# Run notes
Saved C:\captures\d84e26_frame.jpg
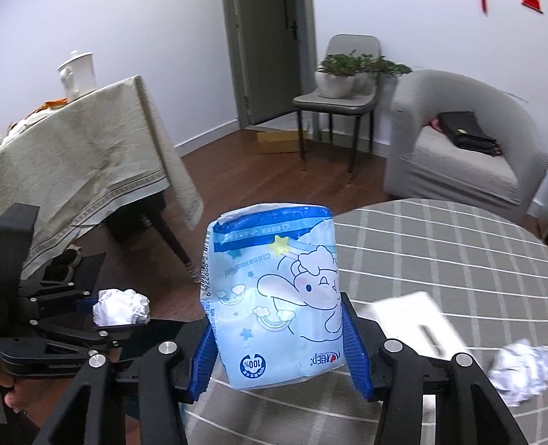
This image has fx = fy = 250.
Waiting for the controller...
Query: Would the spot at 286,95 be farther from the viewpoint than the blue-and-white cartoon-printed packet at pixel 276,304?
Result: yes
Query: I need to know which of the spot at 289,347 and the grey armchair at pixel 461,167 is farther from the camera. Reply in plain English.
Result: That would be the grey armchair at pixel 461,167.
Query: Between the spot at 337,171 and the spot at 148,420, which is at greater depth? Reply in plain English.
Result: That would be the spot at 337,171.
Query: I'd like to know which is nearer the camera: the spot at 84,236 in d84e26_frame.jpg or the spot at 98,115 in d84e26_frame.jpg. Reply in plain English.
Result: The spot at 98,115 in d84e26_frame.jpg is closer to the camera.
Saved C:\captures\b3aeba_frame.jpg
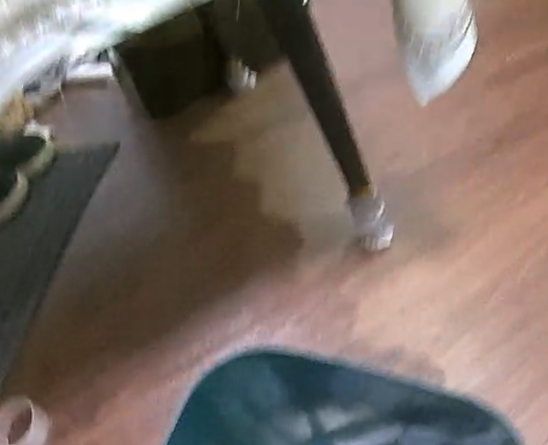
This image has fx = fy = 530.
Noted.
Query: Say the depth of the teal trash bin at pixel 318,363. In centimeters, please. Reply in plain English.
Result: It's 32.0 centimeters away.
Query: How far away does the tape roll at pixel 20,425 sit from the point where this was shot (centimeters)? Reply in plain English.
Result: The depth is 66.6 centimeters.
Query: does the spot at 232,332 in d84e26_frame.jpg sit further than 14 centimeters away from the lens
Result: no
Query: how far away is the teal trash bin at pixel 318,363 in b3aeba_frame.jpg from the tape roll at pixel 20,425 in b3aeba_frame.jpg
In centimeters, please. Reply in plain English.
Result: approx 56.6 centimeters
